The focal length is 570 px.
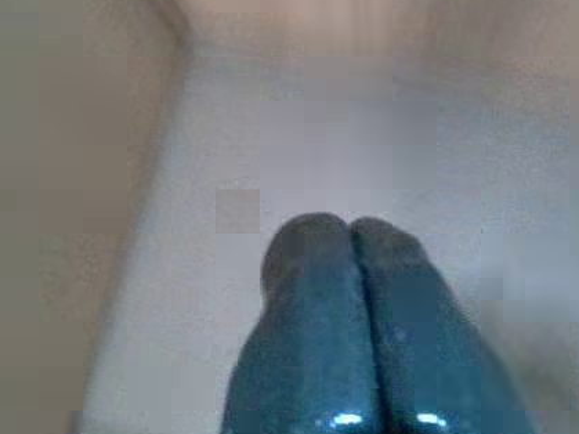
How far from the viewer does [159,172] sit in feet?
2.339

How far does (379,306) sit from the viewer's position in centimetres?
6.6

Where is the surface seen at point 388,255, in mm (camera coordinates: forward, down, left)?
(75, 5, -14)

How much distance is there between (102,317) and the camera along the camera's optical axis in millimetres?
689

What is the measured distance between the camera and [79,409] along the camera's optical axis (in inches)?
26.83

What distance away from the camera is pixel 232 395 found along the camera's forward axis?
0.062 metres

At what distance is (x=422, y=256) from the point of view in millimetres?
78

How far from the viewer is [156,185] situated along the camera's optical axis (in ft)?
2.338

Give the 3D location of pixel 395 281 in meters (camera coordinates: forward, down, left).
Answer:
(0.069, 0.008, -0.013)

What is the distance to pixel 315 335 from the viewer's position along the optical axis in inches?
2.41

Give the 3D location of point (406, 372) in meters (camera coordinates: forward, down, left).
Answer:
(0.059, 0.017, -0.013)

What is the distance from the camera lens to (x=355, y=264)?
0.239 feet
